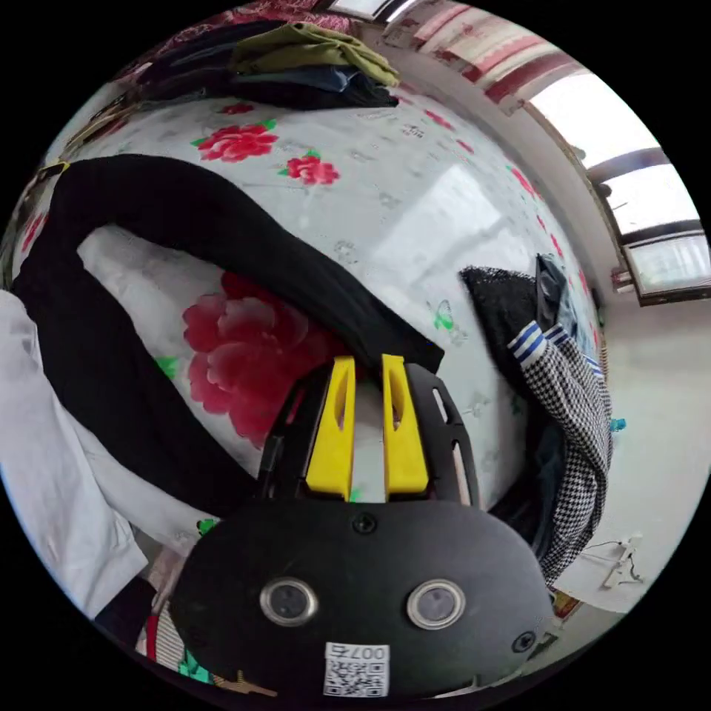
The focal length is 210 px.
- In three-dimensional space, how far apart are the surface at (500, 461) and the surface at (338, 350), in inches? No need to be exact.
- Approx. 16 inches
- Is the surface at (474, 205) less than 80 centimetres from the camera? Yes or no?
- Yes
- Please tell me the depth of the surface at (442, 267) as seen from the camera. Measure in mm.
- Approx. 312 millimetres
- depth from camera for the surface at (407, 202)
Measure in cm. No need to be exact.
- Approx. 30 centimetres
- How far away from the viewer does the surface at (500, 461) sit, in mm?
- Approx. 345 millimetres
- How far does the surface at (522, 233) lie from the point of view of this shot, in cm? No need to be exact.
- Approx. 47 centimetres
